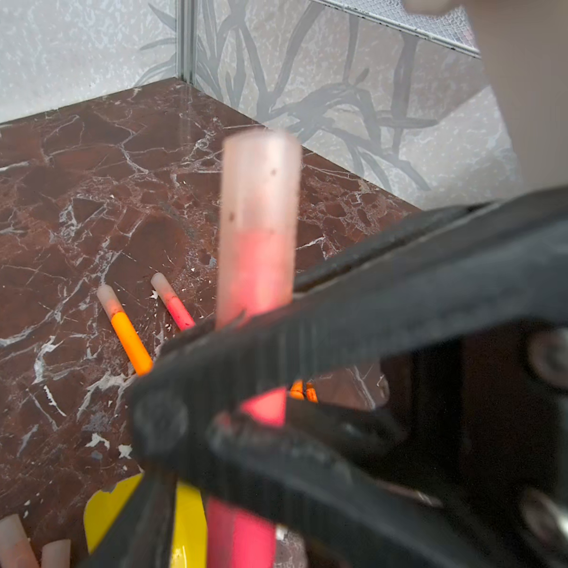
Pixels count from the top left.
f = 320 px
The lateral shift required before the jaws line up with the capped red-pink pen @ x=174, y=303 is 2.3 inches to the left.
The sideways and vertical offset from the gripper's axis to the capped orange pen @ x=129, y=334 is 3.8 inches to the left and 3.2 inches down.
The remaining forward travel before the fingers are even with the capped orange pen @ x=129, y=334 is 7.0 inches.
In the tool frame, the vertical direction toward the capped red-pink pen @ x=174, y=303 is down.
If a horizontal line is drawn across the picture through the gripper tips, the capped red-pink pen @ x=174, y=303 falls above it.
